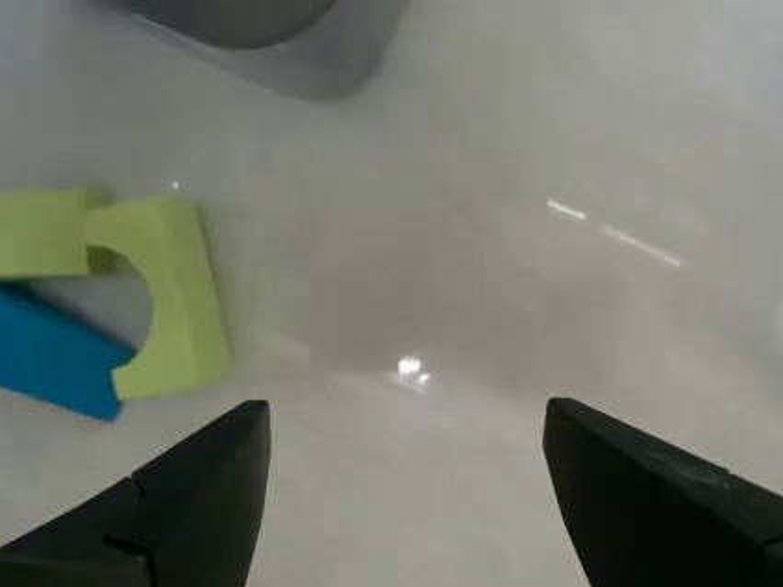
Imagine showing someone this image flipped left-to-right; which object would they see farther left, the green arch block at [171, 295] or the blue block at [26, 352]?
The green arch block

The arm sets a ruler down so it separates the blue block at [26, 352] from the green arch block at [171, 295]. Which side of the ruler is the green arch block at [171, 295] on in the image, right or left?
Right

